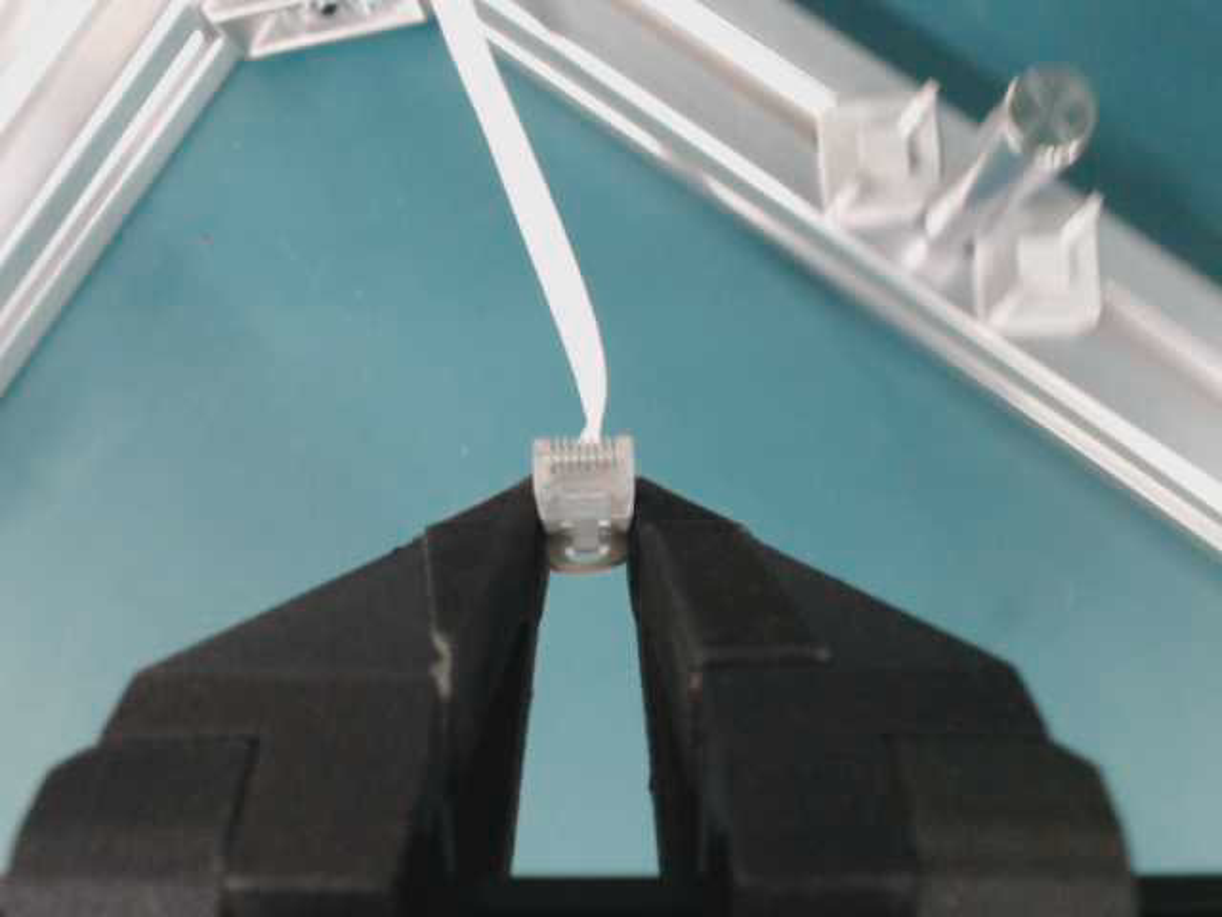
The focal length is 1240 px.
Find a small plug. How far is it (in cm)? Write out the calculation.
Position in the image: (583, 478)
Opposite edges: (582, 442), (589, 572)
Span in the image = sqrt((589 - 582)^2 + (572 - 442)^2) = 130 px
True span ≈ 1.7 cm
Depth = focal length * true span / span in the image = 1240 * 1.7 / 130 = 16.2 cm
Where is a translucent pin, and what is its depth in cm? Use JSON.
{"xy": [1001, 153], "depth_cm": 18.0}
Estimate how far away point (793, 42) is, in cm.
22.0
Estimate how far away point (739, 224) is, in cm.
24.9
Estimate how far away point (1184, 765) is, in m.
0.241
